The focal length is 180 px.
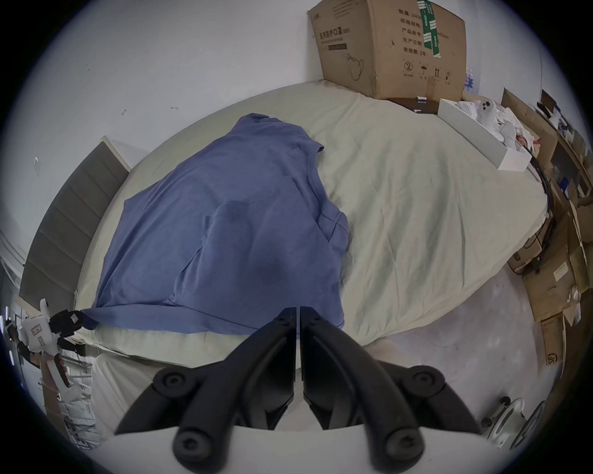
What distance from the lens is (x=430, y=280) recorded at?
5.97 inches

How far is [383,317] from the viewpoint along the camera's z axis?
14.8 cm

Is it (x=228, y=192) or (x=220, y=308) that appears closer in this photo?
(x=220, y=308)

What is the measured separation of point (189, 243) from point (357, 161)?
311 mm

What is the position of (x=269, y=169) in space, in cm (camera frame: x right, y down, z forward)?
(-4.9, -12.2, 29.6)

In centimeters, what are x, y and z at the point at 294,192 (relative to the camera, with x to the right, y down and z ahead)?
(-0.2, -6.5, 24.8)

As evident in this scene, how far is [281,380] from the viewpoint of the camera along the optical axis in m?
0.070

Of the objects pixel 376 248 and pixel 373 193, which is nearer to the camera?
pixel 376 248

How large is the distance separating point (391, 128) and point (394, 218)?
10.67 inches

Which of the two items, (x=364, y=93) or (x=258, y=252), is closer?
(x=258, y=252)

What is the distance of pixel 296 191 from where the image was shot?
24.7cm

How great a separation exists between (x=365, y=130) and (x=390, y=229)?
265 mm

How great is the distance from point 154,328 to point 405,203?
407 millimetres

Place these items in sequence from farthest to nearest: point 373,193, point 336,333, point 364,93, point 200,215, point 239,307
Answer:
point 364,93 → point 200,215 → point 373,193 → point 239,307 → point 336,333

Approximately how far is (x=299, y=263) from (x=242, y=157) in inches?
11.14

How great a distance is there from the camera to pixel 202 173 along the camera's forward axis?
365 mm

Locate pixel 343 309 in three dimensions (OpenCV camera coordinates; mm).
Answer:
(47, 72, 163)

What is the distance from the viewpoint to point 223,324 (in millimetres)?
169

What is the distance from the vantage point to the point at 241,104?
72.2 cm

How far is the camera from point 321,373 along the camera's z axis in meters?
0.067

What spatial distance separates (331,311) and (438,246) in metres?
0.151

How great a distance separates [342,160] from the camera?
27.7cm

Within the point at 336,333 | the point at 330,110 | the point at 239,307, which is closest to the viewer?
the point at 336,333
